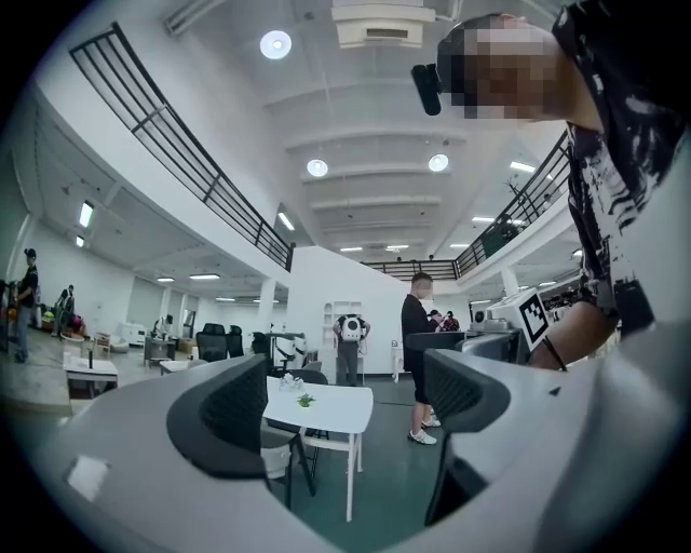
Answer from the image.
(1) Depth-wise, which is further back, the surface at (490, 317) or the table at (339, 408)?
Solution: the table at (339, 408)
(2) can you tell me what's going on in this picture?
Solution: a fisheye view of a big white indoor space with an upper level, where several people are standing around among tables and chairs, and one person with a blurred face is close to the camera on the right.
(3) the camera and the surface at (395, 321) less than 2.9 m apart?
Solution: no
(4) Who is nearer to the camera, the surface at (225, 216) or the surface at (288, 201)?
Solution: the surface at (225, 216)
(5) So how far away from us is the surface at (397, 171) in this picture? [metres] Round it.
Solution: 5.0 m
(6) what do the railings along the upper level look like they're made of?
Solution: dark painted metal
